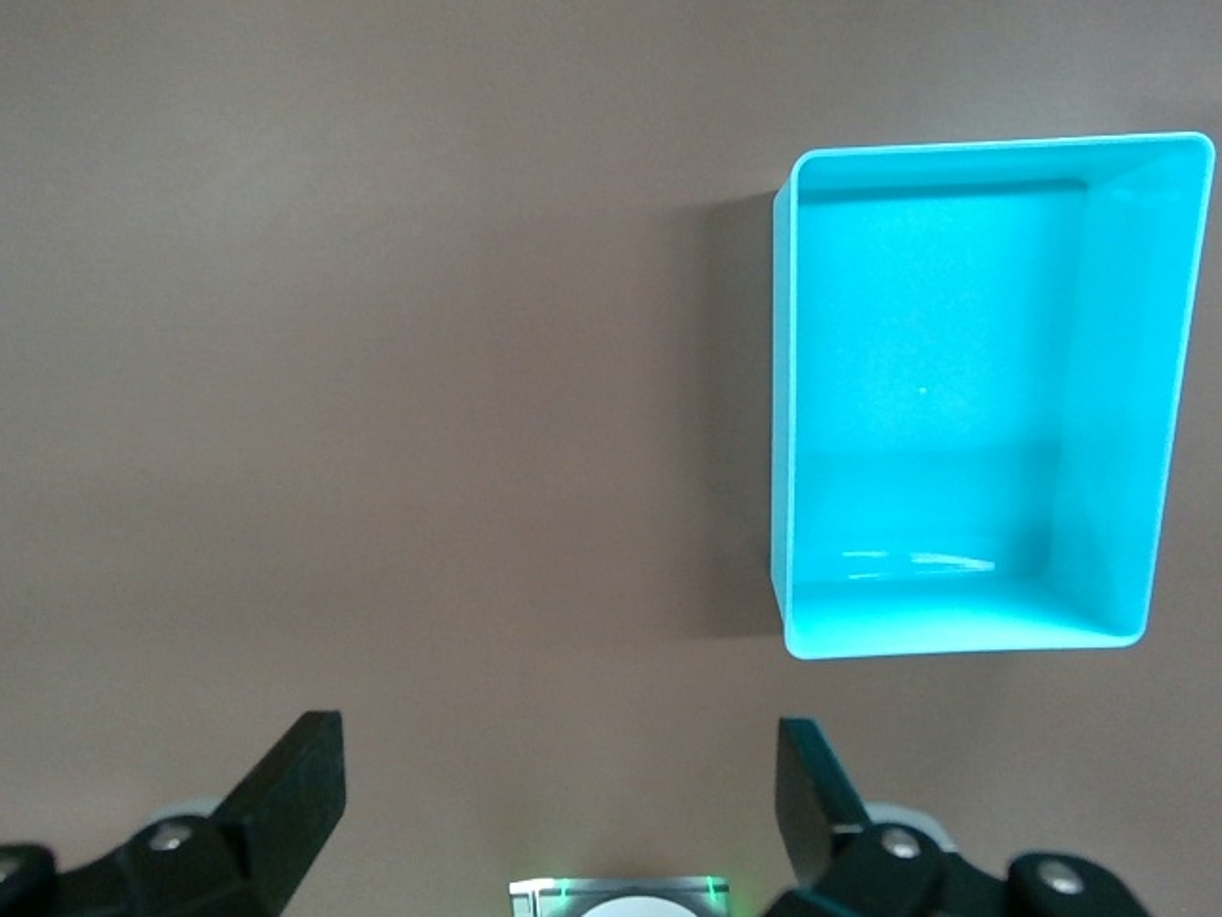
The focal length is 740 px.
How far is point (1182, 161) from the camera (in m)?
0.44
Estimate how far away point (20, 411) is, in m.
0.56
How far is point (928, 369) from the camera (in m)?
0.55
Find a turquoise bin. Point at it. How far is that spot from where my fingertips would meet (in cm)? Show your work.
Where the fingertips would meet: pixel (566, 730), depth ≈ 16.4 cm
Turquoise bin: pixel (1129, 381), depth ≈ 48.8 cm
Ahead = object depth - fingertip depth = 48.8 - 16.4 = 32.4 cm
Right of the fingertips ≈ 35.4 cm
Down from the fingertips ≈ -11.3 cm
Distance = sqrt(ahead^2 + right^2 + down^2) = sqrt(32.4^2 + 35.4^2 + (-11.3)^2) = 49.3 cm
